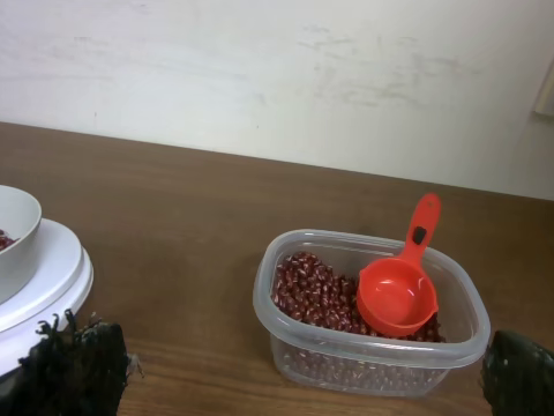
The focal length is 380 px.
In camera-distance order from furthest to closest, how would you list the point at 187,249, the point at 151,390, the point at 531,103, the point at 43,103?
the point at 43,103 > the point at 531,103 > the point at 187,249 > the point at 151,390

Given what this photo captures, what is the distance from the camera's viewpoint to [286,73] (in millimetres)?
562

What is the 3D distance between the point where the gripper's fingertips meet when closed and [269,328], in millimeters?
146

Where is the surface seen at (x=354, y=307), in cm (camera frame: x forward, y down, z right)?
(29.1, 7.9, 6.2)

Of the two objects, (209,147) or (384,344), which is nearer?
(384,344)

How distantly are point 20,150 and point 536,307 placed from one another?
69.0cm

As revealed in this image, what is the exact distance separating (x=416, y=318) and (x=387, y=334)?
27 millimetres

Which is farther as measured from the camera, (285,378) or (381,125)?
(381,125)

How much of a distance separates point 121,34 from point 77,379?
0.59 meters

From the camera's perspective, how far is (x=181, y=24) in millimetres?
549

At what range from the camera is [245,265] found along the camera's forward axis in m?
0.38

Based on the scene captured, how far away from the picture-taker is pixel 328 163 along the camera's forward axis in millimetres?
624

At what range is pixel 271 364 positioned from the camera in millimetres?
286

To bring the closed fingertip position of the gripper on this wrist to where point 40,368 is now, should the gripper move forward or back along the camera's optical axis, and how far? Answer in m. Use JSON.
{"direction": "back", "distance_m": 0.023}

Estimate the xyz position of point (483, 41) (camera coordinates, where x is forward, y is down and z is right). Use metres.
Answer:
(0.507, -0.239, 0.294)

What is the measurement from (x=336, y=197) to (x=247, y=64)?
238 millimetres

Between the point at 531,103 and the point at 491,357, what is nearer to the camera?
the point at 491,357

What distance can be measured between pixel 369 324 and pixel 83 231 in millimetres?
310

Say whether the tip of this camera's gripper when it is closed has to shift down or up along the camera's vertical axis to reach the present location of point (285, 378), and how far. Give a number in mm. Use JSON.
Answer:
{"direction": "down", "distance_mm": 91}

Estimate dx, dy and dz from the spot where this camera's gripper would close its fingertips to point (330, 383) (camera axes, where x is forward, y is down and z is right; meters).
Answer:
(0.166, 0.088, 0.030)

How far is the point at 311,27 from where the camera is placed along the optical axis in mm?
528

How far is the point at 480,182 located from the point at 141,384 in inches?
22.86

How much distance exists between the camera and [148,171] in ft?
1.79

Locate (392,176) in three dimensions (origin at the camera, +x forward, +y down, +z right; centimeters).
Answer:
(62.1, -5.4, 19.7)

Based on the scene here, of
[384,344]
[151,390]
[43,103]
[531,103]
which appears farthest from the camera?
[43,103]

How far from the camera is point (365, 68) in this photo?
21.47 inches

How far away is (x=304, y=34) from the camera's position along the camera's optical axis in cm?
53.4
